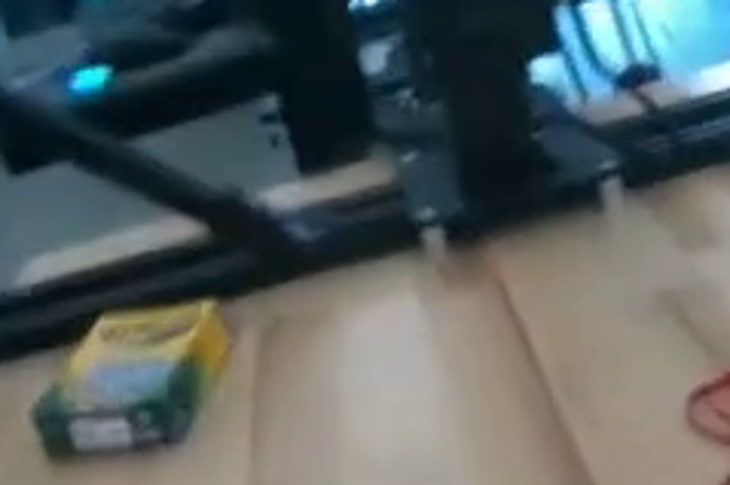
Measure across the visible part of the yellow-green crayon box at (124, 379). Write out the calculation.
Actual span ≈ 8.7 cm
Edges: (49, 389), (222, 368)
Apparent span = √((222 - 49)² + (389 - 368)²) = 174 px
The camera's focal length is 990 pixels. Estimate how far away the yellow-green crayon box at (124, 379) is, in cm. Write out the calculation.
Depth = focal length × actual span / apparent span = 990 × 8.7 / 174 = 49.5 cm
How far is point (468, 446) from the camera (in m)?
0.412
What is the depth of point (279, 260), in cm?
60.1
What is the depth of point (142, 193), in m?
0.572
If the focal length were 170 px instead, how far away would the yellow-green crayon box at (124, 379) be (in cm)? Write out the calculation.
Depth = focal length × actual span / apparent span = 170 × 8.7 / 174 = 8.5 cm
